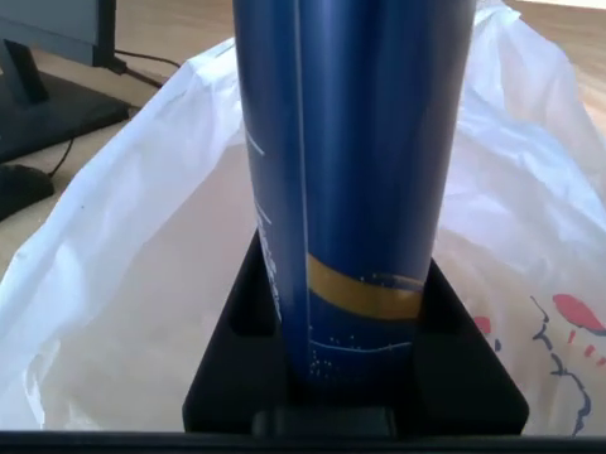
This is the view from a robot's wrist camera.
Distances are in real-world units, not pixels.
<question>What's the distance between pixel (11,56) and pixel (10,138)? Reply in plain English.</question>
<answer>From pixel (11,56) to pixel (10,138) it is 83 mm.</answer>
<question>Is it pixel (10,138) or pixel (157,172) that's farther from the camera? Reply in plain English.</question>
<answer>Measured from the camera, the farther of pixel (10,138) and pixel (157,172) is pixel (10,138).</answer>
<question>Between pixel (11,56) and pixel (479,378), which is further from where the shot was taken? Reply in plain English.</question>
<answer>In this photo, of pixel (479,378) and pixel (11,56), the more distant one is pixel (11,56).</answer>
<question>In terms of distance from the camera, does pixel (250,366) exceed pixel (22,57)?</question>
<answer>no</answer>
